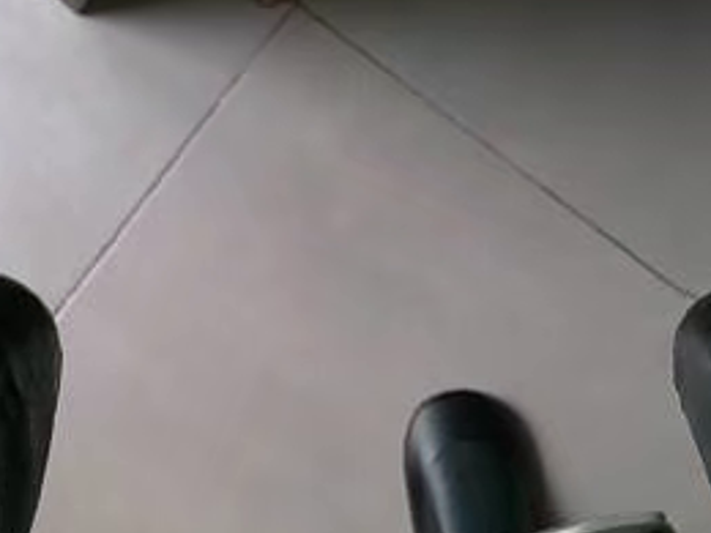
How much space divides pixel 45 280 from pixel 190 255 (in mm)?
94

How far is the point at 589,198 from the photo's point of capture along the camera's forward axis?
67.3 centimetres

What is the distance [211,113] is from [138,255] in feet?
0.325

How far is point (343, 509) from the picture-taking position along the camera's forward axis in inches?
26.52

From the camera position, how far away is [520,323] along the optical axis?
672 millimetres

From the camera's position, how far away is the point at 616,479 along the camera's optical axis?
66.5cm

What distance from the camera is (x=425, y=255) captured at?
0.677m

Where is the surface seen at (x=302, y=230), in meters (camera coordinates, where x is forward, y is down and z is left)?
(0.682, -0.020, 0.033)

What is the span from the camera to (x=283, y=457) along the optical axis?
0.677 meters

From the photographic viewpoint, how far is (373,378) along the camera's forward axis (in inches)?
26.62

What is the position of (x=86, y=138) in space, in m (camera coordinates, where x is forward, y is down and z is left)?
(0.692, -0.079, 0.169)

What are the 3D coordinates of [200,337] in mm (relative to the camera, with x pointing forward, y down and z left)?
(684, 45, 95)

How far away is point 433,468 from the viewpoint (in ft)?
2.117

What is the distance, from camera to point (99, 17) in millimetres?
694

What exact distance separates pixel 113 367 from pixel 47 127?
157 mm

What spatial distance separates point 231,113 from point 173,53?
0.053 meters

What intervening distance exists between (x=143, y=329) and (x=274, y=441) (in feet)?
0.350
